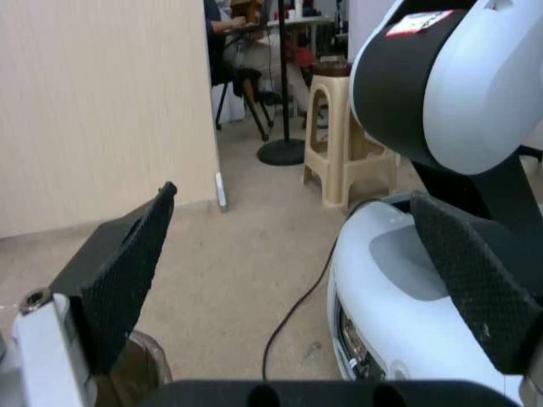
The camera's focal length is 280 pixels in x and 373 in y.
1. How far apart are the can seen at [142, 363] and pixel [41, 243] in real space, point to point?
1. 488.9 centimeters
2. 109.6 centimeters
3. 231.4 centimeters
2. 109.6 centimeters
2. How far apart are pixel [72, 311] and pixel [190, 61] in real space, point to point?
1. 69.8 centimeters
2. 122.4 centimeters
2. 122.4 centimeters
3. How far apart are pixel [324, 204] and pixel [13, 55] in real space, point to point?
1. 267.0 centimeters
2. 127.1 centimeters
2. 127.1 centimeters
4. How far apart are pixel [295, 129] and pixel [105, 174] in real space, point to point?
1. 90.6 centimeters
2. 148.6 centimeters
2. 148.6 centimeters
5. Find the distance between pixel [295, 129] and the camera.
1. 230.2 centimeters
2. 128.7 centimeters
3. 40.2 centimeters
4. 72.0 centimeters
1. 230.2 centimeters
